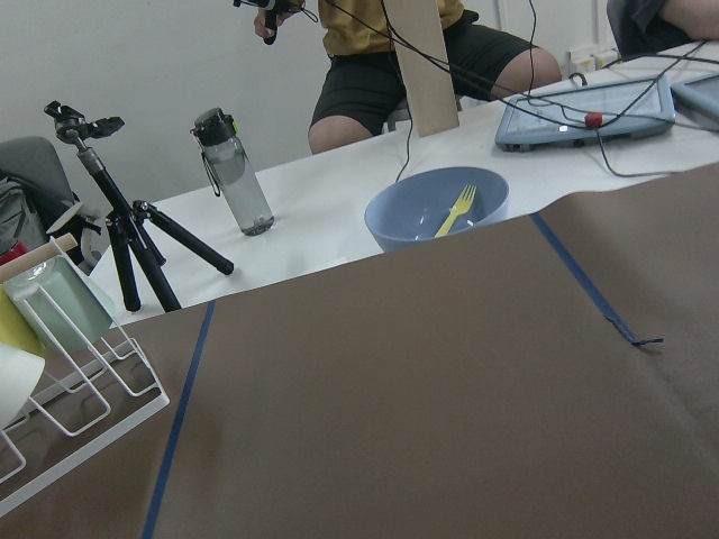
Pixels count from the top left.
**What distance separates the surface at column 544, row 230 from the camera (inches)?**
22.3 in

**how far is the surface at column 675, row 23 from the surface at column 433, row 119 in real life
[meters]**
0.624 m

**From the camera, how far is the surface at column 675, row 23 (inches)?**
47.1 in

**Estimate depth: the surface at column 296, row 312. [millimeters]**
573 mm

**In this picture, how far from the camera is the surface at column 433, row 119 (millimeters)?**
1131 mm

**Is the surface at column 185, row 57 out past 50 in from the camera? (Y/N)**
Y

